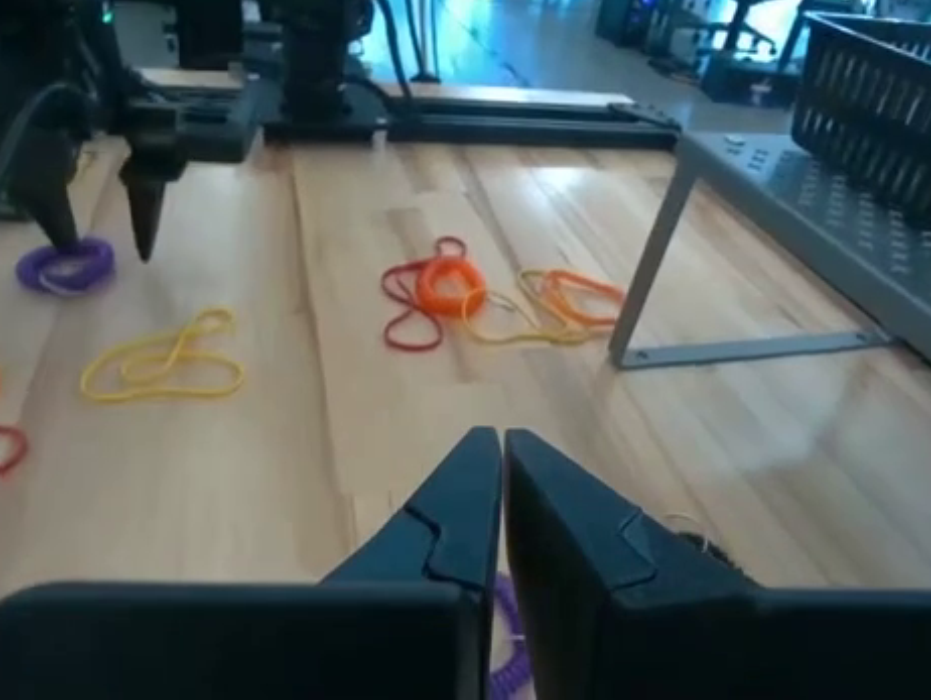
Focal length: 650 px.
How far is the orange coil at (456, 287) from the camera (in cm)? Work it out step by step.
Actual span: about 4.4 cm
Endpoints: (416, 287), (484, 287)
Apparent span = 484 - 416 = 68 px
Depth = focal length * actual span / apparent span = 650 * 4.4 / 68 = 42.1 cm
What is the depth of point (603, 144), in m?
0.663
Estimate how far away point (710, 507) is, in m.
0.304
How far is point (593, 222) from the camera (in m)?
0.526
